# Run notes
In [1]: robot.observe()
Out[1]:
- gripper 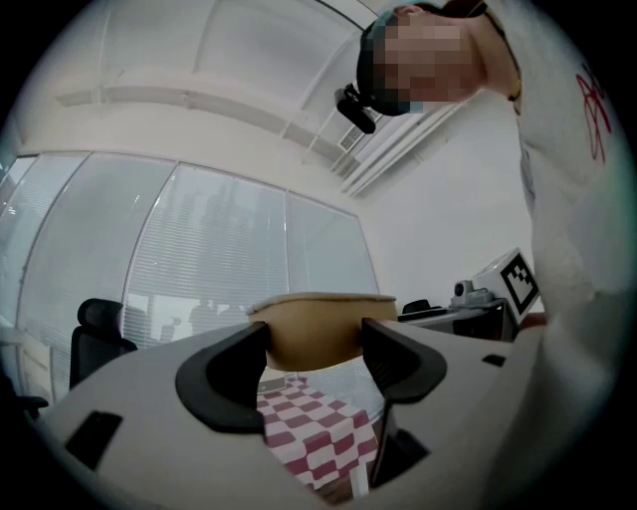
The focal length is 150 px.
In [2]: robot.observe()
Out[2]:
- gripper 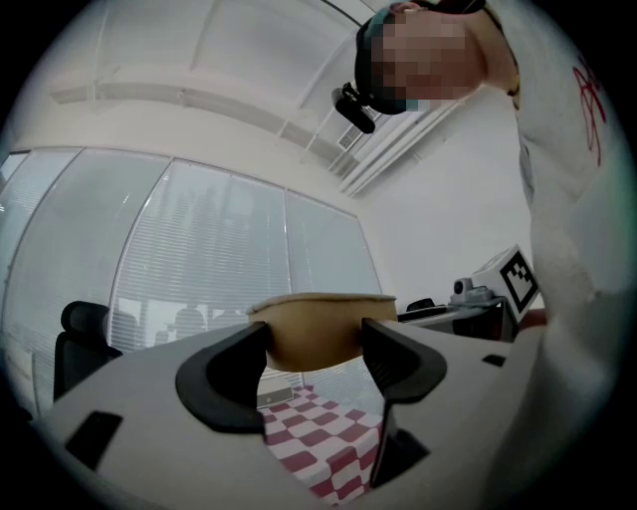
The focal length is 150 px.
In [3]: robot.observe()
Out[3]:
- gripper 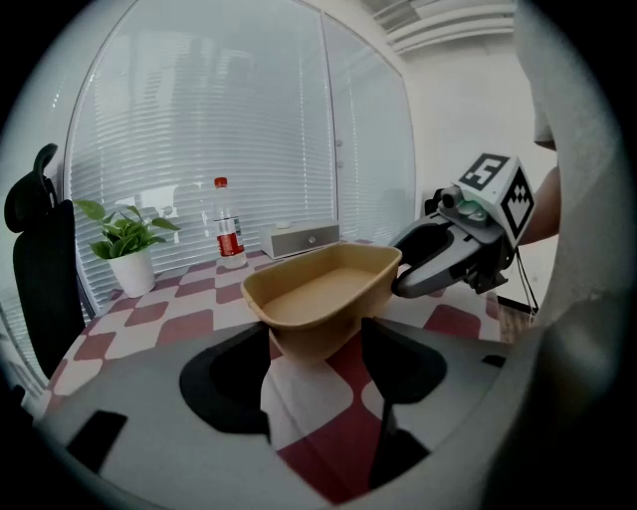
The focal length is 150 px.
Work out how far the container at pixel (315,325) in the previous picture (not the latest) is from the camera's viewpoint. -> Close to 0.3 ft.
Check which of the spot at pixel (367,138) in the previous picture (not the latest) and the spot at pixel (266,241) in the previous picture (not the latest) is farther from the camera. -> The spot at pixel (367,138) in the previous picture (not the latest) is further away.
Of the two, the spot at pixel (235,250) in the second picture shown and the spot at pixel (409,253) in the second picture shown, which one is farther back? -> The spot at pixel (409,253) in the second picture shown, I'd say.
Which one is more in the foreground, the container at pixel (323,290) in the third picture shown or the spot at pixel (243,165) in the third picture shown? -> The container at pixel (323,290) in the third picture shown, by the look of it.
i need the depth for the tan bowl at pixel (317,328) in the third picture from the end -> I'd estimate 0.3 ft.
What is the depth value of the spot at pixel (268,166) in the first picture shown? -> It's roughly 5.0 ft from the lens.
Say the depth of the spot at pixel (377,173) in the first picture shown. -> Maybe 6.1 ft.
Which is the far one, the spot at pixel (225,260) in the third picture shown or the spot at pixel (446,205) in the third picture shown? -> The spot at pixel (225,260) in the third picture shown, by depth.
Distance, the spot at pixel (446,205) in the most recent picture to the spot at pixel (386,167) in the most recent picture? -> About 3.3 ft, straight-line.
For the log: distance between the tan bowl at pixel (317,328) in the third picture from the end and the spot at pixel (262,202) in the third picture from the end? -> Approximately 4.6 ft.
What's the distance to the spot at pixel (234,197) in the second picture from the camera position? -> 3.5 ft from the camera.
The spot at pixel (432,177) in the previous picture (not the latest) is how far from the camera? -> The camera is 4.9 ft from the spot at pixel (432,177) in the previous picture (not the latest).
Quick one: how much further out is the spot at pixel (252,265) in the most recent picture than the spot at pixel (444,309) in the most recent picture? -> by 0.7 ft
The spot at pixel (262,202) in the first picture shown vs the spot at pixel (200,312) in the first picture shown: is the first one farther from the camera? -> yes
